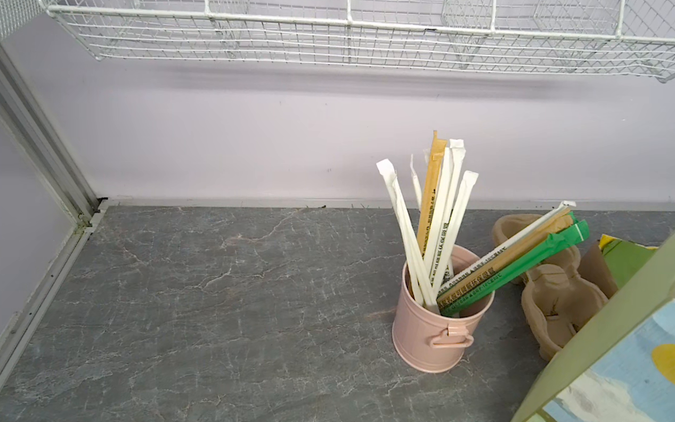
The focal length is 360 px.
point (x=660, y=321) camera depth	16.7 centimeters.
point (x=458, y=10) depth estimate	44.2 centimeters.
point (x=496, y=406) camera range	37.4 centimeters.
range point (x=467, y=96) to point (x=496, y=406)	38.7 centimeters.
point (x=149, y=373) distance from lens	41.5 centimeters.
